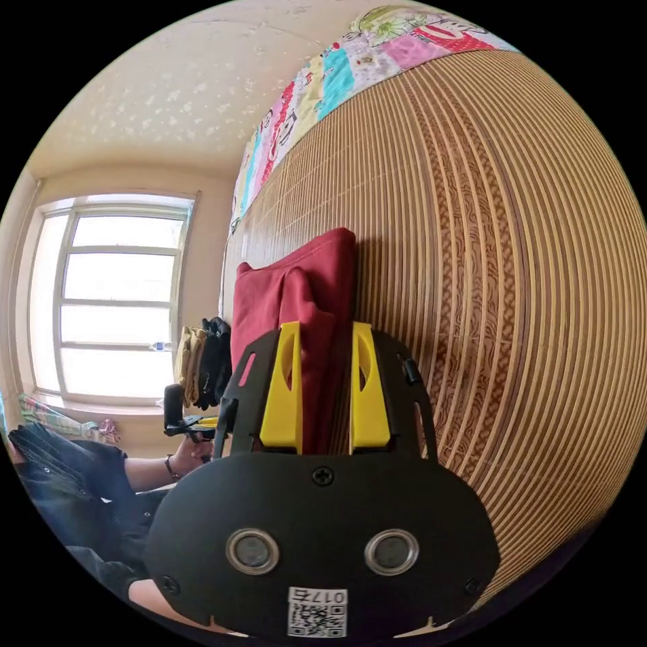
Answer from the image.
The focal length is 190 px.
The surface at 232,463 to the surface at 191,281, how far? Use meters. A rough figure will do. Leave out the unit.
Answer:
1.47
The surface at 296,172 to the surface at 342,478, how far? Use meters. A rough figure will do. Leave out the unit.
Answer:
0.40
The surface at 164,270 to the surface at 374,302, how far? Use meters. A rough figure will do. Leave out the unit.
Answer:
1.66
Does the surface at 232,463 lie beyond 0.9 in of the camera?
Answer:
yes
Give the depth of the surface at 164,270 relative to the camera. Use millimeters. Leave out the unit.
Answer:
1132
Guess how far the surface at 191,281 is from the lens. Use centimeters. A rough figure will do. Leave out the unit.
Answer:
115
